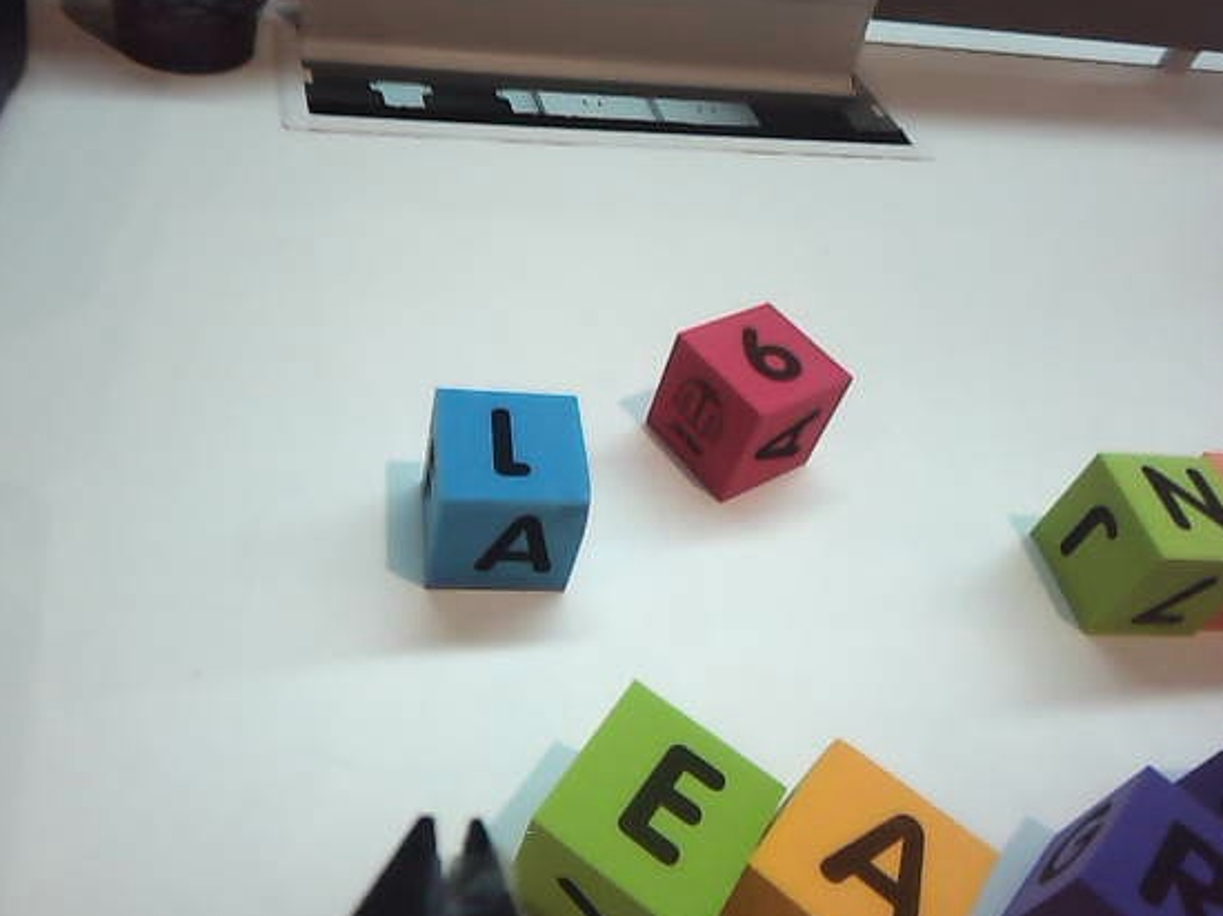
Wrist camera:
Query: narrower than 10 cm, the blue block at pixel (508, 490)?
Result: Yes.
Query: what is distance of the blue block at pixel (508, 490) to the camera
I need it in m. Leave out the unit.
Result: 0.322
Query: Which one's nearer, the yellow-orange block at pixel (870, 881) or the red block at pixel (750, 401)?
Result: yellow-orange block
